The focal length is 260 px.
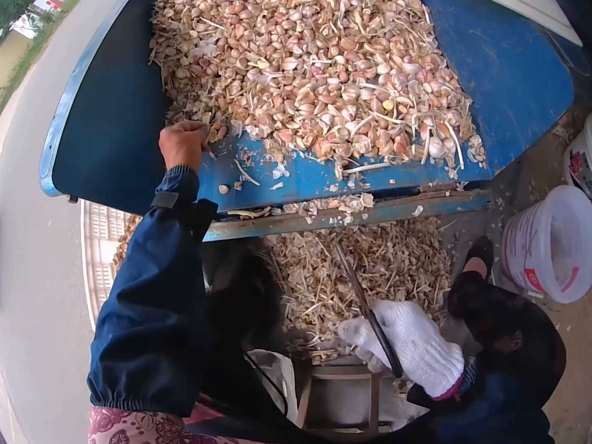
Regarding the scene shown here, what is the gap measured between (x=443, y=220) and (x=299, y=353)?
59.9 cm

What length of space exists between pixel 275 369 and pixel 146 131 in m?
0.745

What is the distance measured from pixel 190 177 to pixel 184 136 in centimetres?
7.0

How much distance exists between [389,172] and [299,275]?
416mm

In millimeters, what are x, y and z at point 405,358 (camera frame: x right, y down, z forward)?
(108, 128, 202)

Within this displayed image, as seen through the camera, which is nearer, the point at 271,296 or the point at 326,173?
the point at 326,173

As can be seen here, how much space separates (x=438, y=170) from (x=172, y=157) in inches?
15.79

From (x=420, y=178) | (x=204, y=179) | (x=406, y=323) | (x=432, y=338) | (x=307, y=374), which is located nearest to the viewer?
(x=432, y=338)

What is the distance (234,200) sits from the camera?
0.422 m

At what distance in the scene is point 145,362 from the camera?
0.172m

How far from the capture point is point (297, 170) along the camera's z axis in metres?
0.404

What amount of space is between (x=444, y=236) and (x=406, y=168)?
435 millimetres

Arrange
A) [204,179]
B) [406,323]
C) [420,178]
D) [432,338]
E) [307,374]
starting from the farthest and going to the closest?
[307,374]
[204,179]
[420,178]
[406,323]
[432,338]

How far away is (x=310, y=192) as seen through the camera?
38.9cm

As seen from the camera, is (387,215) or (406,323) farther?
(387,215)

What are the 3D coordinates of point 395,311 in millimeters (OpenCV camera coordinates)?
(107, 94, 245)

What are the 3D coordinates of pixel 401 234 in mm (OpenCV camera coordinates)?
(293, 32, 664)

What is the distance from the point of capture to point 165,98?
19.08 inches

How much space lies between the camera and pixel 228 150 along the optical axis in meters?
0.445

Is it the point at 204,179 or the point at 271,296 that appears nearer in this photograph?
the point at 204,179

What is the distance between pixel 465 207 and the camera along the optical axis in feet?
1.127

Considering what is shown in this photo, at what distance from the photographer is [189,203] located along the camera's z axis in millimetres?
338

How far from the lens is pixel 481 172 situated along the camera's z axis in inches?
13.10
